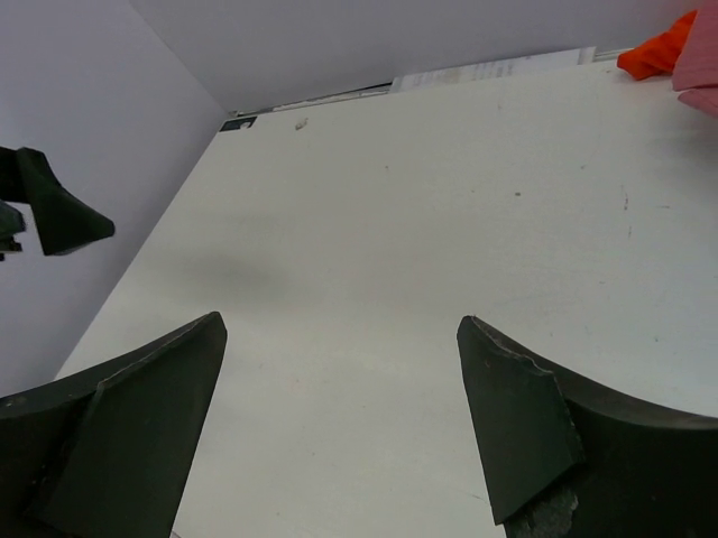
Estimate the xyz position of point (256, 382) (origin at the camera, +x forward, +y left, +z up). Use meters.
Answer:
(0.548, 0.129, -0.134)

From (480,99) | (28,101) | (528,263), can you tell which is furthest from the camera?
(28,101)

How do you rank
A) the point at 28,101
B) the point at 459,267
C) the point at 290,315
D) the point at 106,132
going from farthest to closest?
the point at 106,132 > the point at 28,101 > the point at 290,315 > the point at 459,267

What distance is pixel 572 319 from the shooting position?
40.5cm

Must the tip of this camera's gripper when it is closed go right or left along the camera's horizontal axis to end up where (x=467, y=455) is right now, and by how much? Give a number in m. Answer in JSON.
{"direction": "right", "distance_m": 0.102}

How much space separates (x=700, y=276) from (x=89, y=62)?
981mm

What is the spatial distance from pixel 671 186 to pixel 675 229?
5.1 centimetres

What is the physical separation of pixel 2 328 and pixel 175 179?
16.71 inches

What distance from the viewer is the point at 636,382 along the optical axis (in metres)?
0.354

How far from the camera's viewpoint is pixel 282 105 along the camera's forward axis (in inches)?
37.03

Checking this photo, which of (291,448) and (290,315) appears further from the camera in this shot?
(290,315)

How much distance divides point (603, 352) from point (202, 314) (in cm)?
53.9

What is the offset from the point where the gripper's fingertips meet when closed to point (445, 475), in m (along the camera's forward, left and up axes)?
(0.237, -0.083, -0.160)

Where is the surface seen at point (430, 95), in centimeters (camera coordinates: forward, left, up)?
(68.9, -11.2, 28.4)

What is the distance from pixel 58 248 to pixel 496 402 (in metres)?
0.416

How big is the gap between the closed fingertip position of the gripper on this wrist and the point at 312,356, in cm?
39.0

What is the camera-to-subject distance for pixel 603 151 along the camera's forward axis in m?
0.484

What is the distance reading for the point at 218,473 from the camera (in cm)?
50.3

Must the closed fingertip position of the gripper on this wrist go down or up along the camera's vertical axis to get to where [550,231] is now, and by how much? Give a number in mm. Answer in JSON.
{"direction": "up", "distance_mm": 64}

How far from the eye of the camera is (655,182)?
17.17 inches

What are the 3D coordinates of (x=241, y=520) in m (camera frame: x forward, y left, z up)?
(0.457, 0.123, -0.257)

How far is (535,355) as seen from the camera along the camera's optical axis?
0.346 ft

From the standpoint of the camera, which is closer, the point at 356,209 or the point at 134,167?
the point at 356,209

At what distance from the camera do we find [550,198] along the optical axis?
48.5 centimetres

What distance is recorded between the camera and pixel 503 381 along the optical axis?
105mm

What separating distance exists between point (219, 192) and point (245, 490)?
55.9 cm

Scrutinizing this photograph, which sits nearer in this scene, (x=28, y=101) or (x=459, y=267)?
(x=459, y=267)
